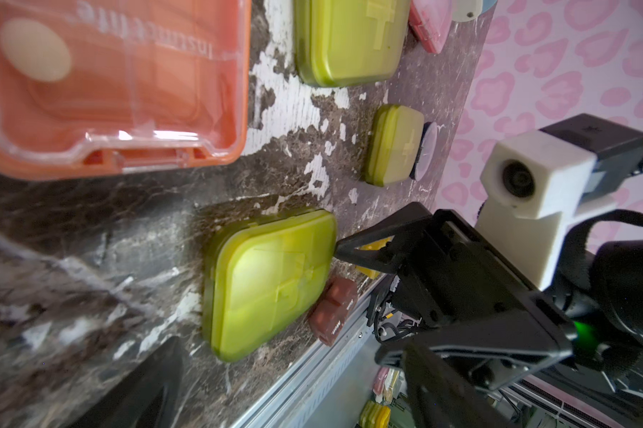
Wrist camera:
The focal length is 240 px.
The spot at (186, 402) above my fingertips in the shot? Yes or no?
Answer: No.
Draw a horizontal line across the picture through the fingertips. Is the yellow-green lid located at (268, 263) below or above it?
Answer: Above.
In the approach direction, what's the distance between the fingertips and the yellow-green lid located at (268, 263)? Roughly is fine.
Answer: 0.04 metres.
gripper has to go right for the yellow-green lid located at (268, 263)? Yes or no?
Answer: No.
